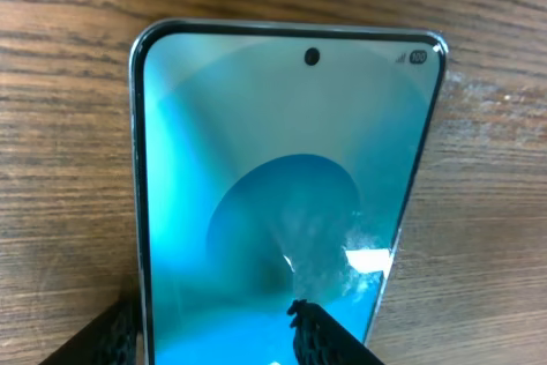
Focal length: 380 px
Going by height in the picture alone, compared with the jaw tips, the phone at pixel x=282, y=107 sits higher.
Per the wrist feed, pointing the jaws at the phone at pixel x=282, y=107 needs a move up.
